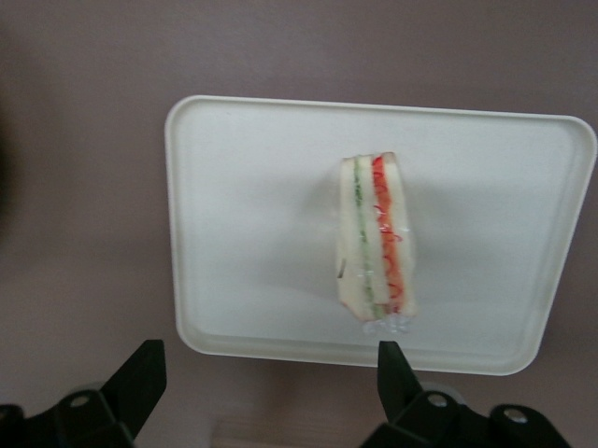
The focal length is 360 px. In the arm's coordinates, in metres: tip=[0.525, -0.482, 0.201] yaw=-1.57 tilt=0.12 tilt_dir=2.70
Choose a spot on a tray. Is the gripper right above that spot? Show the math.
Tray: at (497, 181)
Spot straight below the gripper: (298, 227)
Offset right in the image ~ 0.182 m
Offset up in the image ~ 0.045 m
Image right, in the arm's axes = (cos(yaw), sin(yaw)) = (cos(-1.57), sin(-1.57)) = (0.001, -1.000)
Image up, in the arm's axes = (-sin(yaw), cos(yaw)) = (1.000, 0.001)
Move = offset right * image right + offset up * image up = 0.182 * (0.001, -1.000) + 0.045 * (1.000, 0.001) = (0.045, -0.182) m
Target = tip + move = (0.525, -0.482) + (0.045, -0.182) = (0.570, -0.664) m
Distance to move = sqrt(0.045**2 + (-0.182)**2) = 0.187 m
Lined up (within 0.02 m)? 0.187 >= 0.02, so no
